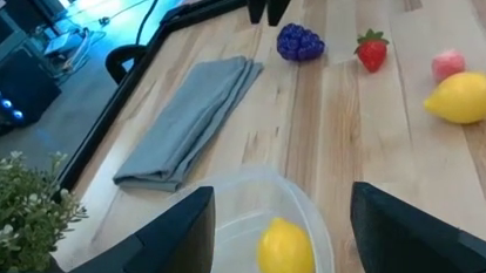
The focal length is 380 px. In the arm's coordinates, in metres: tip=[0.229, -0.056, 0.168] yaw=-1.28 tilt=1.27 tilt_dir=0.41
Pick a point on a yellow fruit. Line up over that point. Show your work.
Yellow fruit: at (284, 246)
Where the gripper would land: below the picture
Error right in the picture: about -0.036 m
Error up in the picture: about 0.088 m
Picture right, in the arm's axes = (cos(yaw), sin(yaw)) = (cos(-1.28), sin(-1.28)) = (0.287, -0.958)
Picture up, in the arm's axes = (-sin(yaw), cos(yaw)) = (0.958, 0.287)
Move = error right * picture right + error up * picture up = -0.036 * (0.287, -0.958) + 0.088 * (0.958, 0.287) = (0.074, 0.060) m
Target = tip + move = (0.229, -0.056) + (0.074, 0.060) = (0.303, 0.004) m
Distance to move = sqrt(0.074^2 + 0.060^2) = 0.095 m
Lined up already (within 0.02 m)? 0.095 >= 0.02, so no
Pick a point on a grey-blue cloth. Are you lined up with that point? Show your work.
Grey-blue cloth: at (162, 159)
Where the gripper would land: below the picture
Error right in the picture: about -0.179 m
Error up in the picture: about 0.258 m
Picture right, in the arm's axes = (cos(yaw), sin(yaw)) = (cos(-1.28), sin(-1.28)) = (0.287, -0.958)
Picture up, in the arm's axes = (-sin(yaw), cos(yaw)) = (0.958, 0.287)
Move = error right * picture right + error up * picture up = -0.179 * (0.287, -0.958) + 0.258 * (0.958, 0.287) = (0.196, 0.246) m
Target = tip + move = (0.229, -0.056) + (0.196, 0.246) = (0.425, 0.190) m
Distance to move = sqrt(0.196^2 + 0.246^2) = 0.315 m
Lined up (within 0.02 m)? 0.315 >= 0.02, so no
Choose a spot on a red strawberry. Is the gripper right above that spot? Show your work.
Red strawberry: at (371, 50)
Where the gripper would land: below the picture
Error right in the picture: about 0.084 m
Error up in the picture: about 0.327 m
Picture right, in the arm's axes = (cos(yaw), sin(yaw)) = (cos(-1.28), sin(-1.28)) = (0.287, -0.958)
Picture up, in the arm's axes = (-sin(yaw), cos(yaw)) = (0.958, 0.287)
Move = error right * picture right + error up * picture up = 0.084 * (0.287, -0.958) + 0.327 * (0.958, 0.287) = (0.337, 0.013) m
Target = tip + move = (0.229, -0.056) + (0.337, 0.013) = (0.566, -0.043) m
Distance to move = sqrt(0.337^2 + 0.013^2) = 0.337 m
Lined up (within 0.02 m)? 0.337 >= 0.02, so no
